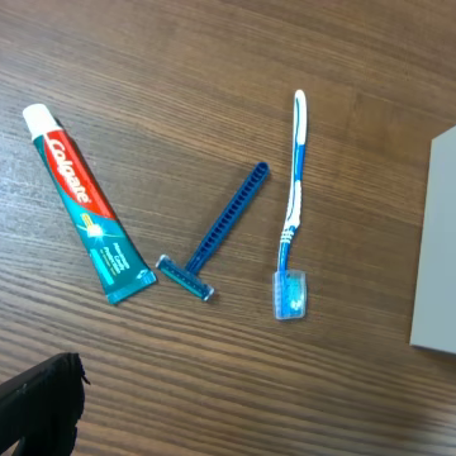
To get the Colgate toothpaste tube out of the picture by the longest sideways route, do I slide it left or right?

right

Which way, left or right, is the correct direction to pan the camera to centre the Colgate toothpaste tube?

left

